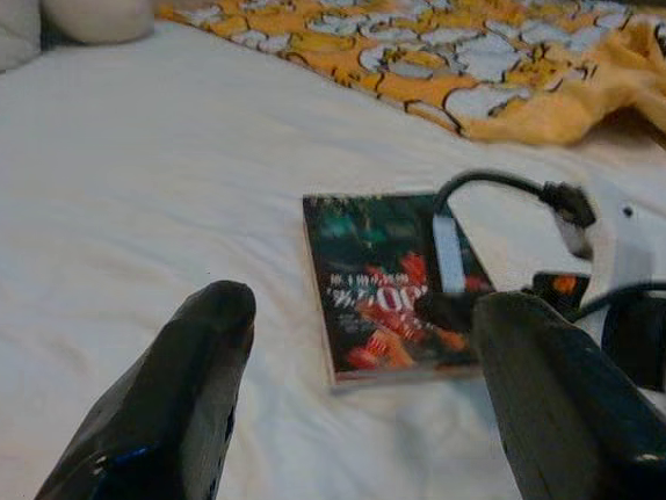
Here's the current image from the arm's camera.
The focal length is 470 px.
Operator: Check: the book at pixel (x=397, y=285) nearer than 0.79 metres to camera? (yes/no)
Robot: yes
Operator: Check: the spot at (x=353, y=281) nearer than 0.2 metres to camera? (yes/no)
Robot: no
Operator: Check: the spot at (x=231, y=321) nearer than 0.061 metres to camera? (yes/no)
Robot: no
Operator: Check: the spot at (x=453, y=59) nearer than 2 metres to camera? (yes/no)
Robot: yes
